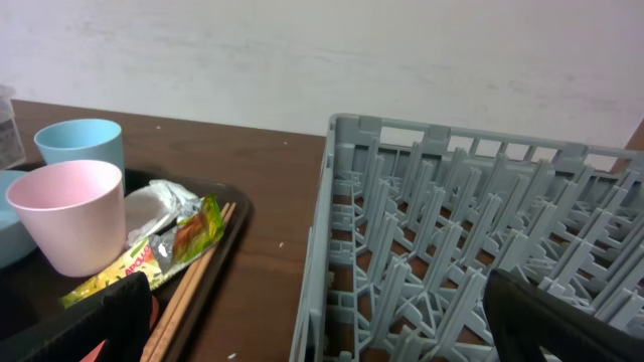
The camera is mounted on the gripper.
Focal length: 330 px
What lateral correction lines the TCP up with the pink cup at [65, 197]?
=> 0.228 m left, roughly.
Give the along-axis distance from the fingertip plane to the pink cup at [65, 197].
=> That'd be 0.183 m.
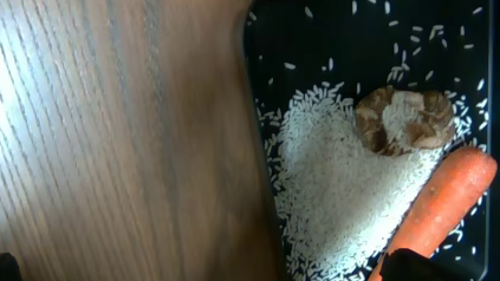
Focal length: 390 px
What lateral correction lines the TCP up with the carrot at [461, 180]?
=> 0.163 m right, roughly.
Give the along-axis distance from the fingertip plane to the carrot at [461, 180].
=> That'd be 0.132 m.
